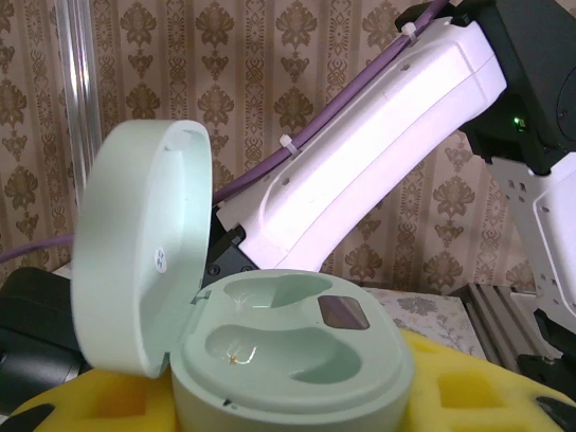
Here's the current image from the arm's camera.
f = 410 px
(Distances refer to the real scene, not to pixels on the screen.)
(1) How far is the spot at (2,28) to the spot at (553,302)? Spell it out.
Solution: seventy-nine centimetres
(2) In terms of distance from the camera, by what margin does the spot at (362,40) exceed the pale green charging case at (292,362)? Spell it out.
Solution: fifty-nine centimetres
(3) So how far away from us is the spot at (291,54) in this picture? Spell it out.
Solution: sixty-eight centimetres
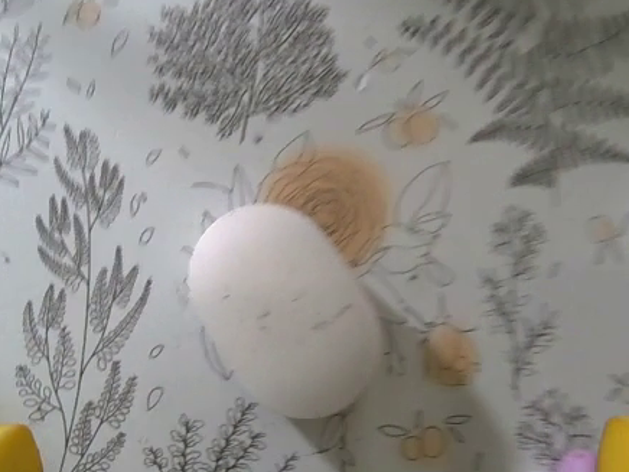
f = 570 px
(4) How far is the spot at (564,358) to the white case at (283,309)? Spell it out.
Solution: nine centimetres
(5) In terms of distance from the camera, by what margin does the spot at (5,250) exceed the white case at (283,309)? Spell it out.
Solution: two centimetres
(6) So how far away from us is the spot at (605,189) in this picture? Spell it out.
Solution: nineteen centimetres
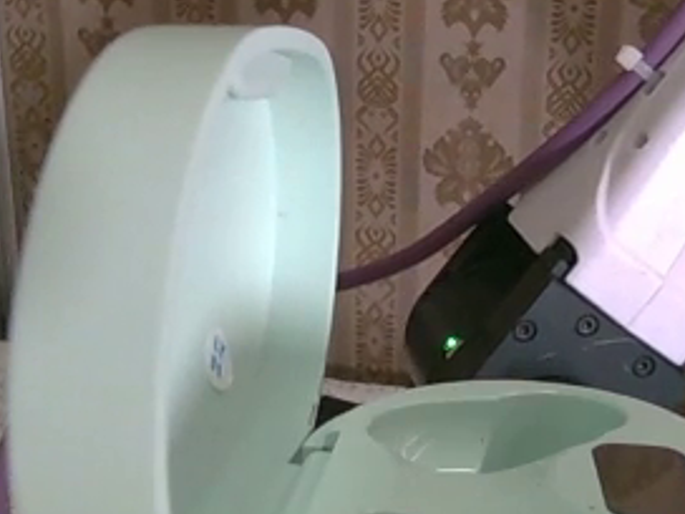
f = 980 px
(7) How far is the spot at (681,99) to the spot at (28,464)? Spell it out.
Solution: twenty-two centimetres
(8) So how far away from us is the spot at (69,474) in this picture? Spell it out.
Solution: seven centimetres
